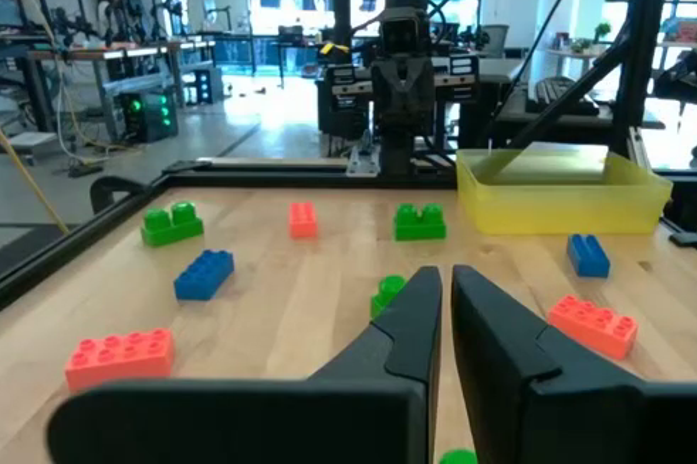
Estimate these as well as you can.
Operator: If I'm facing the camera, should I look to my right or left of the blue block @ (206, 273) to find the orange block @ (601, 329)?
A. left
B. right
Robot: A
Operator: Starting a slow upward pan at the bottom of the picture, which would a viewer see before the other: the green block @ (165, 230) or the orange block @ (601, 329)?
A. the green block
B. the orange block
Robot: B
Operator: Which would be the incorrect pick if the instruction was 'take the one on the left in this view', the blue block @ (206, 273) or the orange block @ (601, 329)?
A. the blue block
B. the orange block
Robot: B
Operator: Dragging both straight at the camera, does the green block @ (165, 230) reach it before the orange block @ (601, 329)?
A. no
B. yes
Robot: A
